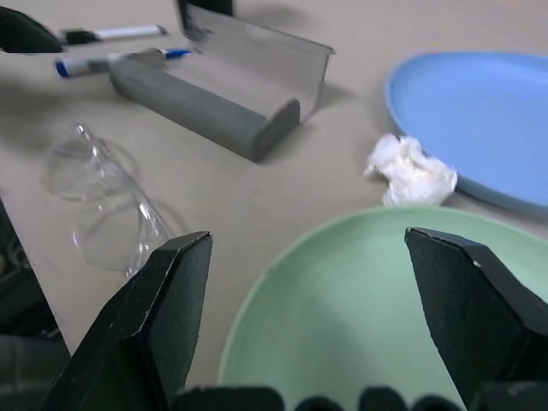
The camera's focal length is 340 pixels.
Operator: distance from camera to point 249,155?
Robot: 23 centimetres.
Operator: Between point 284,138 and point 501,229, which is further from where the shot was taken?
Robot: Point 284,138.
Operator: Looking at this photo, would you say point 296,367 is nearer to the camera than point 310,97? Reply YES or NO.
Robot: YES.
Operator: What's the camera depth reading for point 241,223?
Robot: 19 centimetres.
